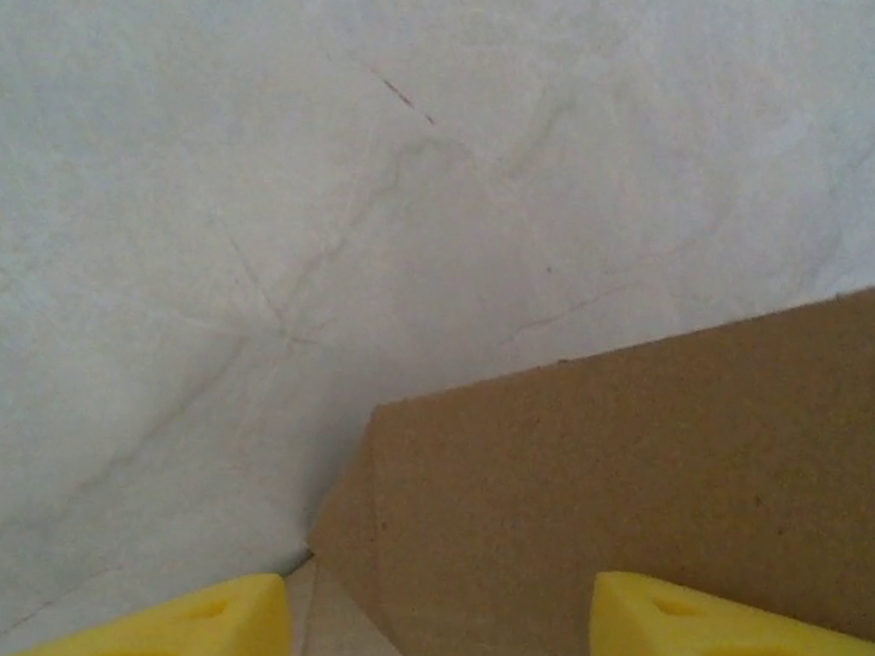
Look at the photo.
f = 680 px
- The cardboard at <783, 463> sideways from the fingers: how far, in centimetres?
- I'd say 3.9 cm to the right.
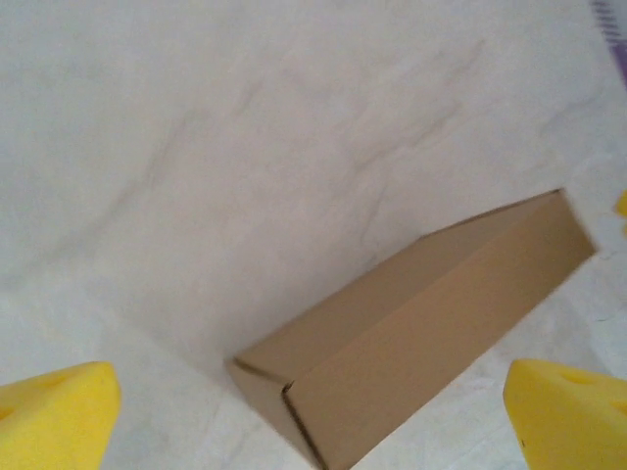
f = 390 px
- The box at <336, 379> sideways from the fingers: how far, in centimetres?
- I'd say 1.1 cm to the right.
